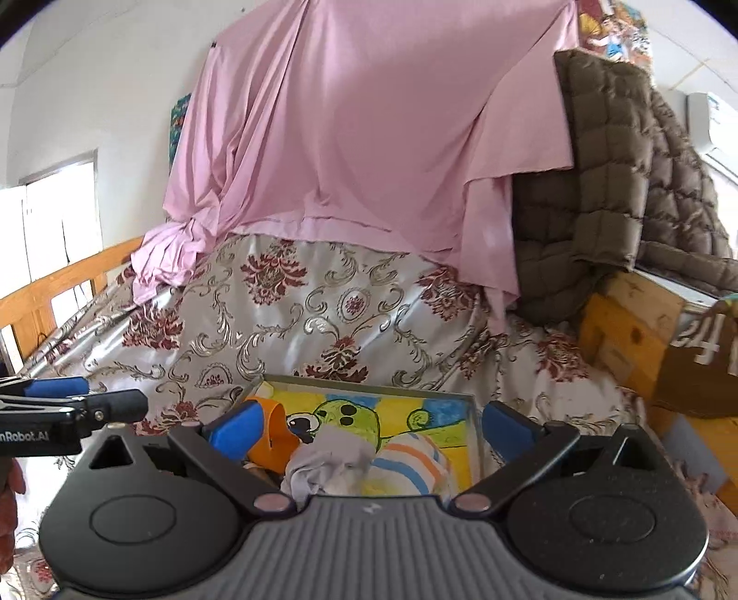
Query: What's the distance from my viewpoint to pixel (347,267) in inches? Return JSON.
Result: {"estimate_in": 28.3}
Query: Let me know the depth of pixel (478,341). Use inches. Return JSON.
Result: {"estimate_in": 25.3}
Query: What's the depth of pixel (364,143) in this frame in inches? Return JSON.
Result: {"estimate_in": 35.8}
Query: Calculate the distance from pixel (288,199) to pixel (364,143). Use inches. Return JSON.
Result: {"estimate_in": 11.0}
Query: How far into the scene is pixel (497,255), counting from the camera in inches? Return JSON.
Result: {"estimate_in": 26.8}
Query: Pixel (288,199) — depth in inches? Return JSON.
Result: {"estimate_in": 37.2}
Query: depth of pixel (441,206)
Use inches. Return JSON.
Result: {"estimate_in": 36.7}
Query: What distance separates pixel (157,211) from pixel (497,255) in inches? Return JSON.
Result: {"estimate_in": 48.6}
